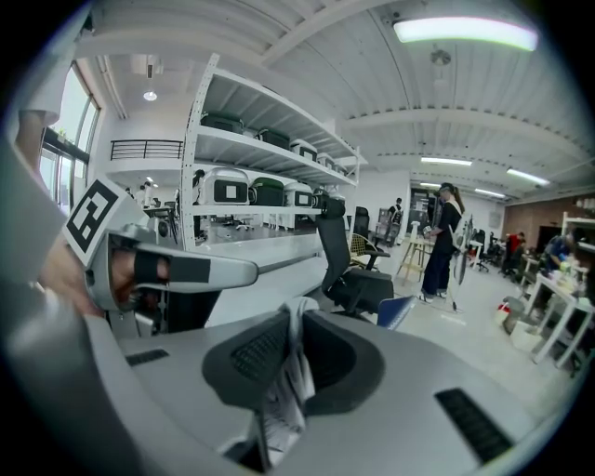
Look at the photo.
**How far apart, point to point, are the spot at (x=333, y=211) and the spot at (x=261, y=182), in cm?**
about 59.5 centimeters

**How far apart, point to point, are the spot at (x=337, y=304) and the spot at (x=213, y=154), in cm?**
about 182.2 centimeters

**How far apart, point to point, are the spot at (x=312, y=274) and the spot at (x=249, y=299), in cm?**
about 87.3 centimeters

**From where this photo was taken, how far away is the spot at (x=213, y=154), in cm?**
about 88.0 centimeters

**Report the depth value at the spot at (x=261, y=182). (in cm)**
about 101.6 centimeters

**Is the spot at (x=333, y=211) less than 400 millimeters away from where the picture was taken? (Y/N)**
N

